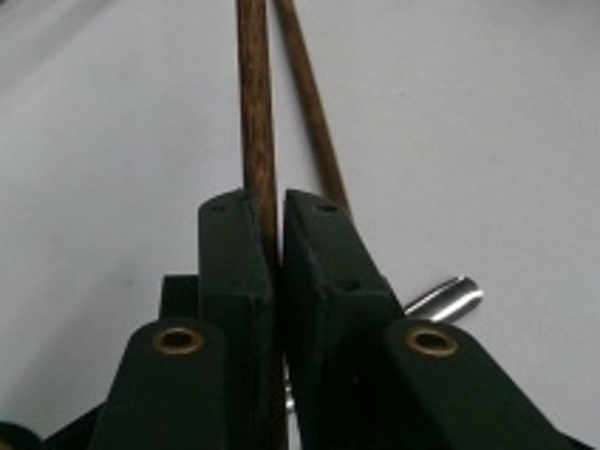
### what is distance of the point at <55, 185> to the camera
From the lens, the point at <55, 185> is about 173 mm away.

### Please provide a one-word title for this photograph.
Gripper

### What margin of depth does the point at <191, 35> have over the point at <72, 233>?
The depth of the point at <191, 35> minus the depth of the point at <72, 233> comes out to 47 mm.

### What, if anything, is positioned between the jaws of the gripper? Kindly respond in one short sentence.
A slender brown stick is between the jaws.

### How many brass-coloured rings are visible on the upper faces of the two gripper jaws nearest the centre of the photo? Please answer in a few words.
Two brass-coloured rings.

### Which of the point at <403, 372> and the brown chopstick located at <253, 63> is the camera farther from?
Of the point at <403, 372> and the brown chopstick located at <253, 63>, the one farther from the camera is the brown chopstick located at <253, 63>.

### Is the point at <148, 60> nearer the camera than the point at <168, 377>, or is it the reverse?
Comparing how far the point at <148, 60> and the point at <168, 377> are from the camera, the nearer is the point at <168, 377>.

